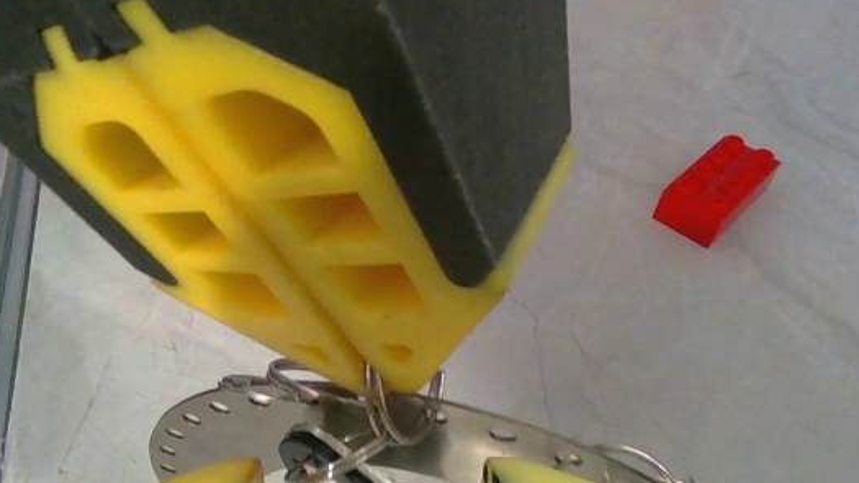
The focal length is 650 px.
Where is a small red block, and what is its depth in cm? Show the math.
Pixel: (725, 180)
Opposite edges: (693, 166), (740, 211)
Span in the image = √((740 − 693)² + (211 − 166)²) = 65 px
Real span ≈ 3.3 cm
Depth = focal length × real span ÷ span in the image = 650 × 3.3 ÷ 65 = 33.0 cm
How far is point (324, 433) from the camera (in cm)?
11.1
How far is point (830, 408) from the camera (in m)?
0.260
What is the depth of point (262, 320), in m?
0.082
